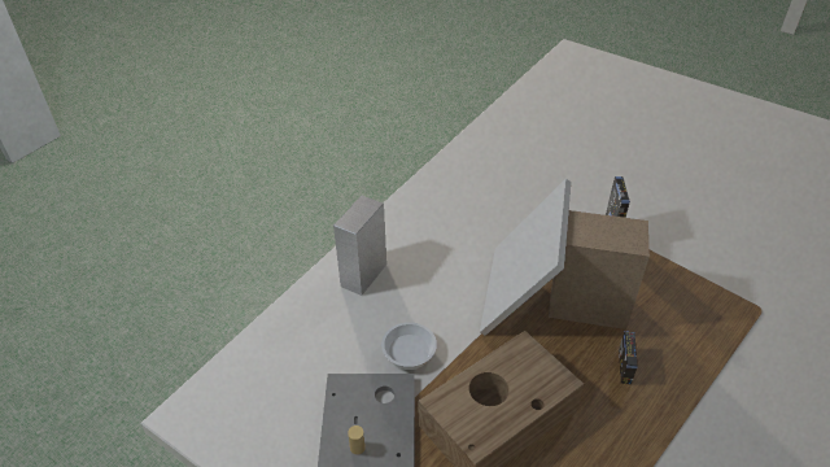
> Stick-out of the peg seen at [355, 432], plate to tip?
3 centimeters.
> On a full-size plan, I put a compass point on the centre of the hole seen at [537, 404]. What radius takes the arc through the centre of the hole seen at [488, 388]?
6 centimeters.
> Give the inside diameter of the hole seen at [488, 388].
5 centimeters.
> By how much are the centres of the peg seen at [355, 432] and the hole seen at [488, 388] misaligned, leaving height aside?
16 centimeters.
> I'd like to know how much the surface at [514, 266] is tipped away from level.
60 deg.
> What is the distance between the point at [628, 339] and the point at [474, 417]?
24 centimeters.
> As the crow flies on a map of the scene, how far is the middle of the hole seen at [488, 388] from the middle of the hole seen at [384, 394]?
13 centimeters.
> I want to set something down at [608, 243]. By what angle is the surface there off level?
1 deg.
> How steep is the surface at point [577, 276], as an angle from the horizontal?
90 deg.
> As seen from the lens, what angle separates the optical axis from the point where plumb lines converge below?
46 deg.
